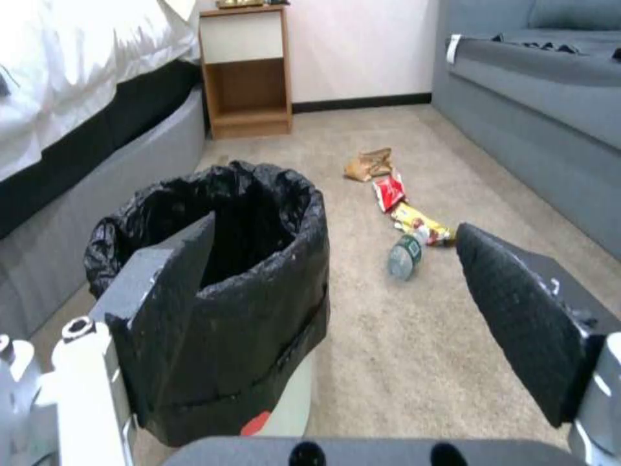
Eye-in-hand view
The range from the camera to pixel (443, 212) is 93.6 cm.
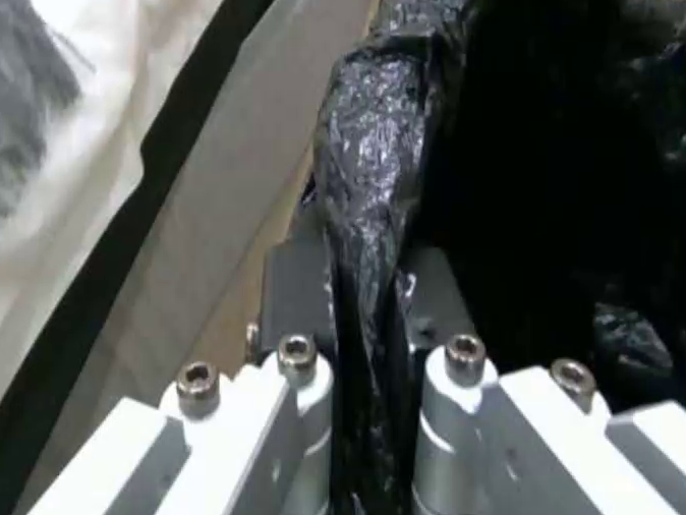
The range from the camera to pixel (108, 2) is 34.8 cm.
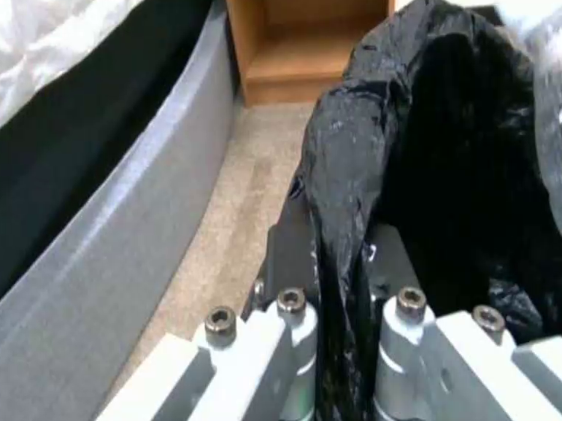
The range from the camera to pixel (182, 130) is 66.7 cm.
